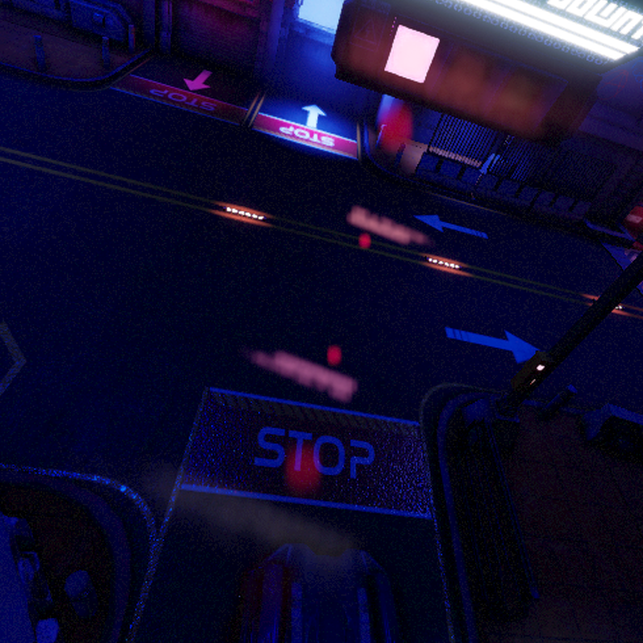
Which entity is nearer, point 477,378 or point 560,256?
point 477,378

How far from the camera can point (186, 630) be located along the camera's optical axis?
5664mm

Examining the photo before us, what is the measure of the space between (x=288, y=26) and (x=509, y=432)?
19.1m

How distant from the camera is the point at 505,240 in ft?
49.6

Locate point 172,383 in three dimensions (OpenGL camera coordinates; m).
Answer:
(-2.64, -1.08, -7.90)

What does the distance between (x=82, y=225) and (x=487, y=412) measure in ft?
32.4

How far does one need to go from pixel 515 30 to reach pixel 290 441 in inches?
264

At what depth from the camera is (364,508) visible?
7176 millimetres

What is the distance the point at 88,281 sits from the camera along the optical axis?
9015 mm

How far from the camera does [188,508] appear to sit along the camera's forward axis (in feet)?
21.6

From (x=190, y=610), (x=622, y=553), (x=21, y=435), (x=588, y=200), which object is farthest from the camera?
(x=588, y=200)

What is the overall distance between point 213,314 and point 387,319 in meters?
4.18

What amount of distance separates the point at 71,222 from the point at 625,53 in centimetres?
1082

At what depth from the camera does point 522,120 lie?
13.6 feet

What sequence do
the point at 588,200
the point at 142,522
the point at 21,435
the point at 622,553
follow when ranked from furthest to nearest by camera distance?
the point at 588,200
the point at 622,553
the point at 21,435
the point at 142,522

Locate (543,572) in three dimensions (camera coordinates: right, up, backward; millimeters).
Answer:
(3659, -4076, -6940)

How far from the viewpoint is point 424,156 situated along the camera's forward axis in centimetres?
1590

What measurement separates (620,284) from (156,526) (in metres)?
7.41

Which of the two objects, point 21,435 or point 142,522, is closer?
point 142,522

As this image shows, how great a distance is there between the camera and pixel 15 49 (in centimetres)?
1508

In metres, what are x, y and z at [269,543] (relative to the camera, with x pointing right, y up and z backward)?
(-0.73, -3.23, -6.51)

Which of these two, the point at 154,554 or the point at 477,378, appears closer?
the point at 154,554

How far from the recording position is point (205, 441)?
732 centimetres
